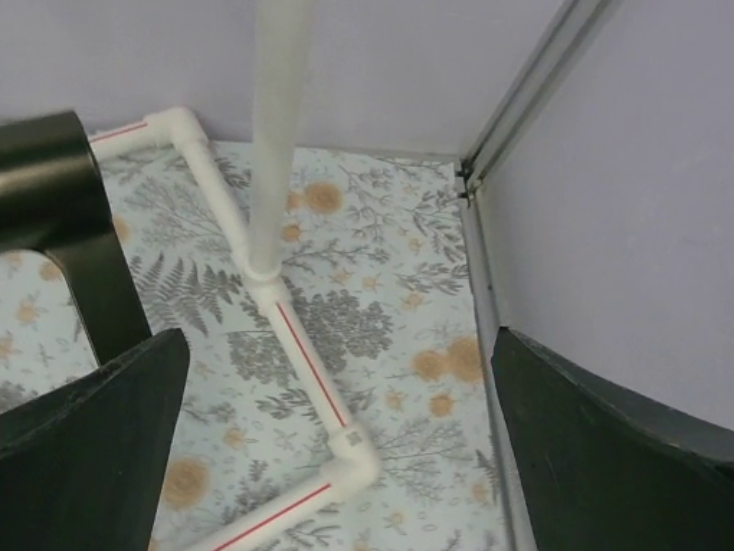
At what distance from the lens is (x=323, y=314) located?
535 mm

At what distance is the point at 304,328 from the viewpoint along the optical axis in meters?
0.522

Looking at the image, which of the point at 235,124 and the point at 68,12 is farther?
the point at 235,124

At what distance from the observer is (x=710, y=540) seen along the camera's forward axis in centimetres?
6.5

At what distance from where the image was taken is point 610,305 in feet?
1.529

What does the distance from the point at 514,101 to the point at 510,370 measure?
49.9cm

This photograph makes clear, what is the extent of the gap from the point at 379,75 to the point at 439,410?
32.4cm

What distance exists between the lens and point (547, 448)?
11.3cm

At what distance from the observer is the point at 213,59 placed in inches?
20.20

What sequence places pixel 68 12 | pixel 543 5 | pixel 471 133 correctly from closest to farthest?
pixel 68 12
pixel 543 5
pixel 471 133

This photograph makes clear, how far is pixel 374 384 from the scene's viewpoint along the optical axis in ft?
1.696

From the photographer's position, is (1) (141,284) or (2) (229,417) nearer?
(2) (229,417)

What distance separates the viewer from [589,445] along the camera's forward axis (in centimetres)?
9.5

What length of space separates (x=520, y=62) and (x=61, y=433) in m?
0.554

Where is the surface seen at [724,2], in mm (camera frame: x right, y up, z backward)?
(228, 174, -365)

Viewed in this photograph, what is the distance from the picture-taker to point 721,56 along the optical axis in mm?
367

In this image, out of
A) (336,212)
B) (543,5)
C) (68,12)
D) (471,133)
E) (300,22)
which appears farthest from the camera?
(471,133)

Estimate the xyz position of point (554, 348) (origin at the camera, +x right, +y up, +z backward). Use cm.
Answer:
(17.8, -7.0, -54.2)

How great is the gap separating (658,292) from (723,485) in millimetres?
395

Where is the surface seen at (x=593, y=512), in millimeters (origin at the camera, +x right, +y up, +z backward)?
(37, -39, -94)

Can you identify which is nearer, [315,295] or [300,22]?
[300,22]

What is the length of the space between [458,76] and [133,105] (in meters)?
0.325

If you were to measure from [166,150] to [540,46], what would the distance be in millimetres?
378
